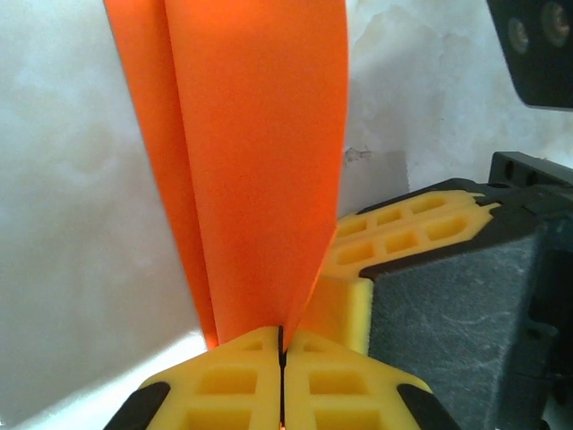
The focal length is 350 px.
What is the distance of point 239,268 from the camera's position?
9.6cm

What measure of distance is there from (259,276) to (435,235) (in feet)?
0.156

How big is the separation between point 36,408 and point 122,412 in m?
0.052

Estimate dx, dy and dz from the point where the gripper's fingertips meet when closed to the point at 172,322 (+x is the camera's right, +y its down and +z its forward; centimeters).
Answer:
(-3.2, -0.4, 0.8)

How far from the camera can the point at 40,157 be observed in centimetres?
7.9

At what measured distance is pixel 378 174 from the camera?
0.439 feet

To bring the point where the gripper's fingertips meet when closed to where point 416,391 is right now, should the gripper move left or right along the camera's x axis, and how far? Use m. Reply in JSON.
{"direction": "right", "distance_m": 0.023}

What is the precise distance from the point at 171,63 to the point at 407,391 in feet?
0.293

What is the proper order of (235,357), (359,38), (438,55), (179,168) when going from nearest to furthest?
1. (235,357)
2. (179,168)
3. (359,38)
4. (438,55)

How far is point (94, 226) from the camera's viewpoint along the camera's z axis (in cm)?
8.7

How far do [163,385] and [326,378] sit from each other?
0.103 ft

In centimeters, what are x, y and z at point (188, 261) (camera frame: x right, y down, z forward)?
(-2.6, 1.2, 10.0)

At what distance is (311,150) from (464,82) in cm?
9.8

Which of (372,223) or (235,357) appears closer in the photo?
(235,357)

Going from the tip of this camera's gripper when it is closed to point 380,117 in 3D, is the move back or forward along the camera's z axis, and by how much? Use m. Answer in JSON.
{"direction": "forward", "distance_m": 0.036}

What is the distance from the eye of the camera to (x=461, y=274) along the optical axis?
0.247ft

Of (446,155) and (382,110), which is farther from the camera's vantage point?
(446,155)

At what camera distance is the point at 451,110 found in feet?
0.490

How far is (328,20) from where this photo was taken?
0.314ft

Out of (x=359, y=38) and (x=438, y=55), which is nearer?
(x=359, y=38)

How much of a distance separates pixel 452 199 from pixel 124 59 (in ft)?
0.310

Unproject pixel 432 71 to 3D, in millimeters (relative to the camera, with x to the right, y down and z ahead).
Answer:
(61, -59, 140)

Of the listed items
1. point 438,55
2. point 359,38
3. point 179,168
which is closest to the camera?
point 179,168

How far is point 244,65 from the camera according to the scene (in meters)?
0.090

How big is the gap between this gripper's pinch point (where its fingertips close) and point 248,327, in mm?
11

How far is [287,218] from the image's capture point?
0.095m

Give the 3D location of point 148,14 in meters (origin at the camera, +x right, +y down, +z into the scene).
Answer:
(-0.032, -0.049, 0.084)
